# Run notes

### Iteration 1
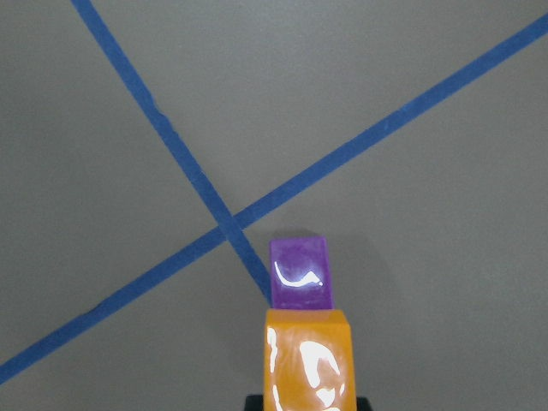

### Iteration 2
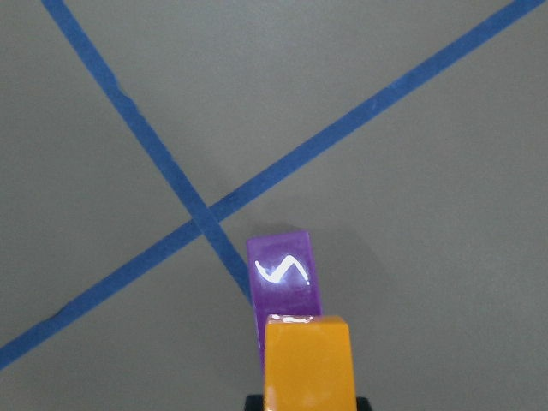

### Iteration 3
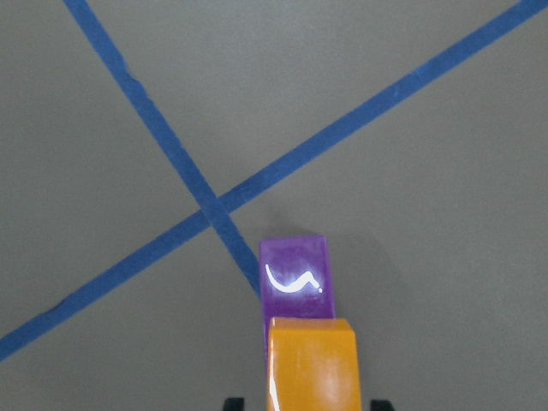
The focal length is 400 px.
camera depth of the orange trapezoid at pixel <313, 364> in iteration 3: 0.138 m
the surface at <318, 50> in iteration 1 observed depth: 0.236 m
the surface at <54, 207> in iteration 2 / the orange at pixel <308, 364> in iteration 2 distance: 0.161 m
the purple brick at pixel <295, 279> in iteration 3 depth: 0.170 m
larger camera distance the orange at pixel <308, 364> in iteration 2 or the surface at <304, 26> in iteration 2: the surface at <304, 26> in iteration 2
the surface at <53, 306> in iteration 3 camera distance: 0.204 m
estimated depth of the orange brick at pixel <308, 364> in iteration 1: 0.142 m
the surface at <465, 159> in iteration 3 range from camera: 0.198 m
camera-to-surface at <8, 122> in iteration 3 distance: 0.207 m
